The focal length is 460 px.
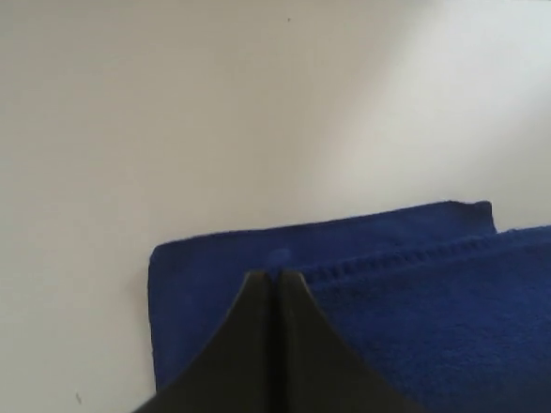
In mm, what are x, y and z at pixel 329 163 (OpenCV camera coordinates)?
(47, -37, 397)

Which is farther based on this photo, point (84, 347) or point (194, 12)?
point (194, 12)

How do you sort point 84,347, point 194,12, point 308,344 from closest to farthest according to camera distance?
point 308,344, point 84,347, point 194,12

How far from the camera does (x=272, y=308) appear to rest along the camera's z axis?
96 millimetres

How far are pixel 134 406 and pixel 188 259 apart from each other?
0.301 ft

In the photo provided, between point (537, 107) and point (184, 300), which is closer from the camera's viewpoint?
point (184, 300)

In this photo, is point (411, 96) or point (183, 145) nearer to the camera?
point (183, 145)

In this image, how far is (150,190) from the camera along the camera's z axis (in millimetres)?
344

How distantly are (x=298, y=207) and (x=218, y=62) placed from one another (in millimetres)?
162

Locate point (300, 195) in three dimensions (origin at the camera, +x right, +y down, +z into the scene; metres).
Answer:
(0.021, -0.009, 0.374)

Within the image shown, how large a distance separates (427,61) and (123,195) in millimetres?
355

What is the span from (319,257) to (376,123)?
0.534 feet

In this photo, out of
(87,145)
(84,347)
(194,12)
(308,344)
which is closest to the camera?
(308,344)

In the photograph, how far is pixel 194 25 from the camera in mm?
438

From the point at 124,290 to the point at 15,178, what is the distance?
4.43 inches

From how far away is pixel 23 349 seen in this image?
0.277 metres

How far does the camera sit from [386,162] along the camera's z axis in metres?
0.413

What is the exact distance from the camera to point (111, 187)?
337mm

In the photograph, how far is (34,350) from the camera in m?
0.279

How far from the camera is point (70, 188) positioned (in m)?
0.330

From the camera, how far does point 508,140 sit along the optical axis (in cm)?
46.7

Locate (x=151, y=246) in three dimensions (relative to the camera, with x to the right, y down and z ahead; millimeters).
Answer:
(-87, 28, 325)

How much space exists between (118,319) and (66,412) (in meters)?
0.057
